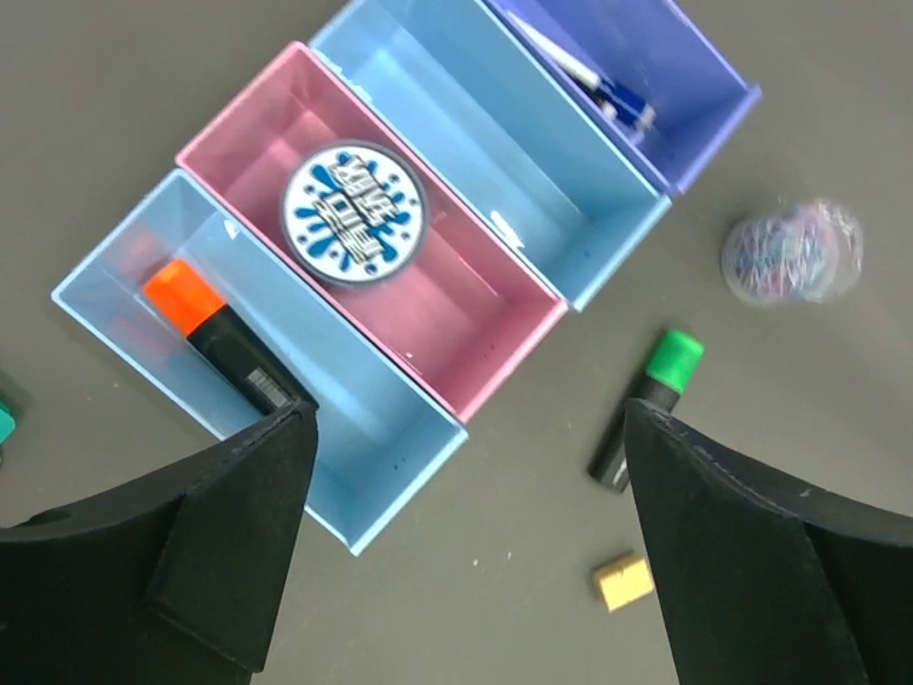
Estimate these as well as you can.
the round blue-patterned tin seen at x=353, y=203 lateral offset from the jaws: 0.050 m to the left
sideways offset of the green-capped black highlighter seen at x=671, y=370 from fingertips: 0.124 m to the right
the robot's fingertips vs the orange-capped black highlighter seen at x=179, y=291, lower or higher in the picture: lower
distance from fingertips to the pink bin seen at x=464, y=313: 0.179 m
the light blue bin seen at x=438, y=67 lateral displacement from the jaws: 0.018 m to the left
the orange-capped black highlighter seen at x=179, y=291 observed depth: 0.277 m
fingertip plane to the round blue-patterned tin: 0.119 m
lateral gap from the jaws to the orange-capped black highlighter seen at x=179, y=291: 0.145 m to the left
